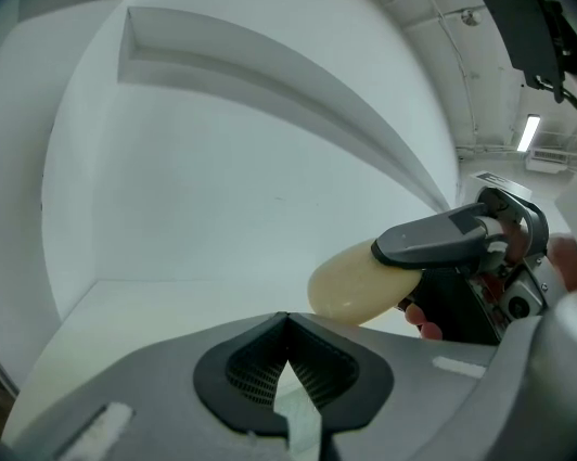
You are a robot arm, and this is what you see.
> Is the soap at (351, 280) farther from the camera than the surface at (146, 124)?
no
> What's the range from the camera to the surface at (152, 245) in mm?
378 mm
> Give me the range from the camera to the surface at (222, 283). Give it in mm.
483 mm
> Does the camera see the surface at (363, 129) from a shorter distance than the surface at (146, 268)?
no
